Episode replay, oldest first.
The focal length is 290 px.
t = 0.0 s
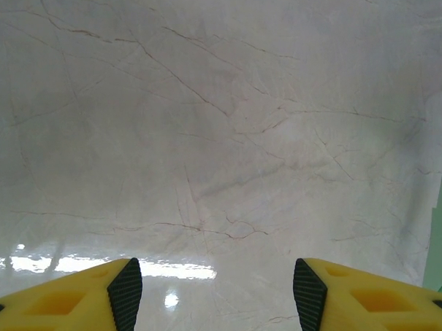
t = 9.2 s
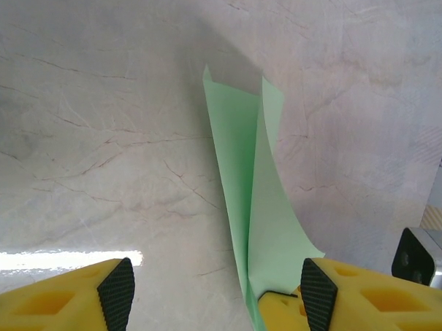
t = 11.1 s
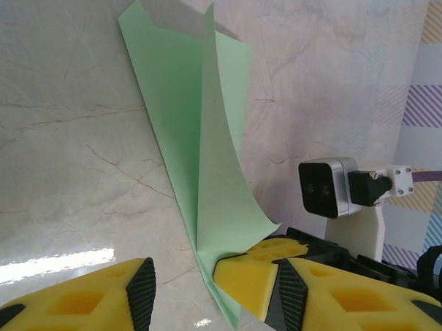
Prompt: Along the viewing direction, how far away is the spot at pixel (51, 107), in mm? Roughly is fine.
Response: Roughly 104 millimeters

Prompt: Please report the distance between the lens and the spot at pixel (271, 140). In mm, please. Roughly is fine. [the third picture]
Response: Roughly 222 millimeters

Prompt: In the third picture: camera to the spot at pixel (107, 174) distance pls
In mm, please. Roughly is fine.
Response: Roughly 126 millimeters

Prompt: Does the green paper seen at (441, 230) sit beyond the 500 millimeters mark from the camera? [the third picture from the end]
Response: Nope

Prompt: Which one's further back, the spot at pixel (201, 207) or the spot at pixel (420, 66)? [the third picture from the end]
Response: The spot at pixel (420, 66)

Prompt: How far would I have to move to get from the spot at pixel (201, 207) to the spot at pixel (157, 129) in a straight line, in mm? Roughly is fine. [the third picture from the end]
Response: Roughly 51 millimeters

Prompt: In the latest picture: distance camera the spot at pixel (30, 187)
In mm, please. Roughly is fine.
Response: Roughly 103 millimeters

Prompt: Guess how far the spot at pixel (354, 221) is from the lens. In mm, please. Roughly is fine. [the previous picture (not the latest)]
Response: Roughly 362 millimeters

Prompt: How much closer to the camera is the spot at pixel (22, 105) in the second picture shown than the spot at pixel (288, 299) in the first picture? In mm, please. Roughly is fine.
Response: 95 millimeters

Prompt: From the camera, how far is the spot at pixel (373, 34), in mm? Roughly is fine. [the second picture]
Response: Roughly 290 millimeters

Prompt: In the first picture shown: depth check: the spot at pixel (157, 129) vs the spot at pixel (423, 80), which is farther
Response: The spot at pixel (423, 80)

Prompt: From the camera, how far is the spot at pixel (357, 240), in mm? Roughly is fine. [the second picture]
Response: Roughly 384 millimeters

